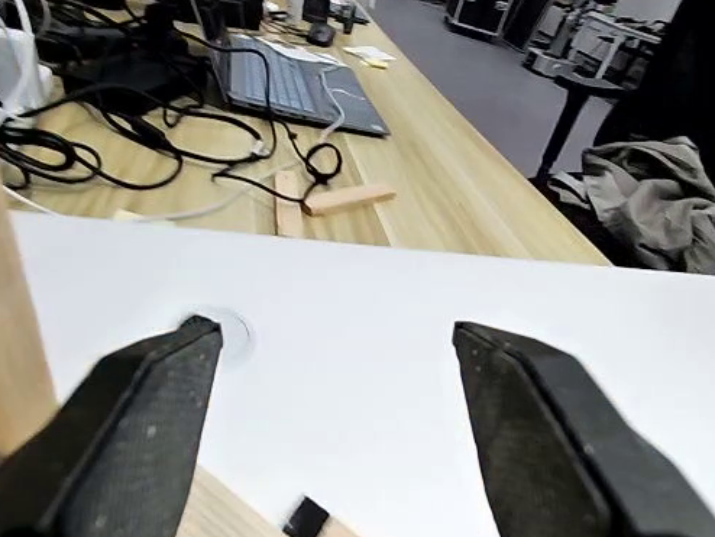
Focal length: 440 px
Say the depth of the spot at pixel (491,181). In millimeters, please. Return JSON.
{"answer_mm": 714}
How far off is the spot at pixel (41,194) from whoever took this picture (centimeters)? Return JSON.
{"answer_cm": 37.9}
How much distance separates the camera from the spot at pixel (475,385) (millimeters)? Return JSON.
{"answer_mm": 89}
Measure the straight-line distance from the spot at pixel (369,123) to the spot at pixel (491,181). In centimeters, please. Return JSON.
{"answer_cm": 21.5}
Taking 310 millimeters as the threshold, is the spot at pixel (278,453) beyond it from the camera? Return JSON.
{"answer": false}
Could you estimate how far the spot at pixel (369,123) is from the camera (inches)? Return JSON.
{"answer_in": 29.0}
